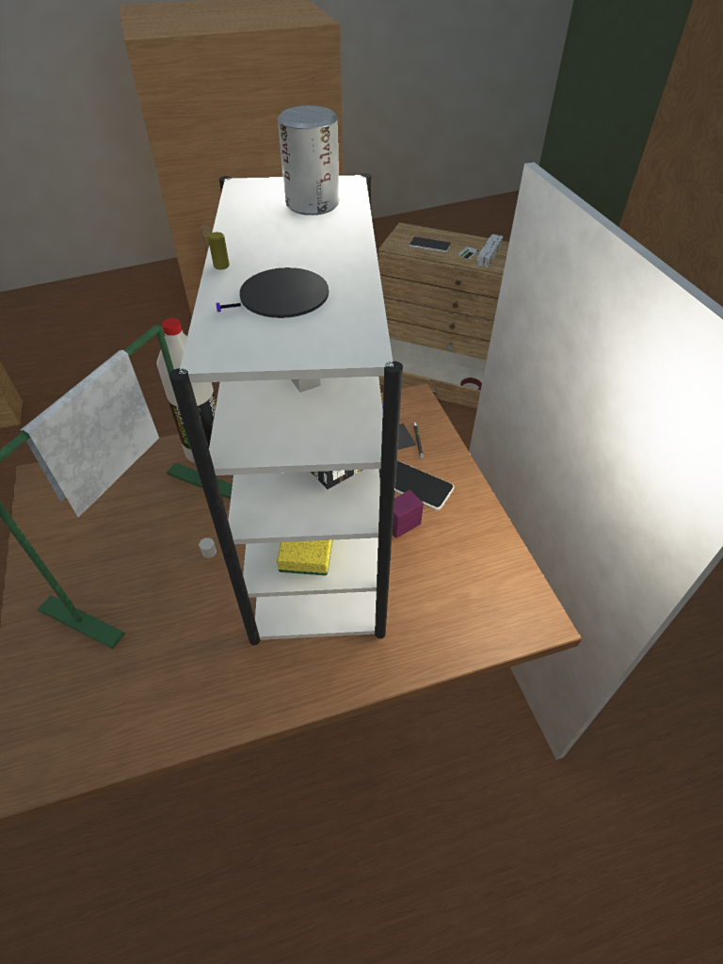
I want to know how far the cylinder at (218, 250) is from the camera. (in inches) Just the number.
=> 26.7
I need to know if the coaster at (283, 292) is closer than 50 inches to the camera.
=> Yep.
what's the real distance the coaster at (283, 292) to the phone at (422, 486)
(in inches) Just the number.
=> 24.0
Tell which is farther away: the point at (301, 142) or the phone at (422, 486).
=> phone at (422, 486)
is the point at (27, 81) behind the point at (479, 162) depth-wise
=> Nope.
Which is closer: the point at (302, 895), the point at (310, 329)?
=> point at (310, 329)
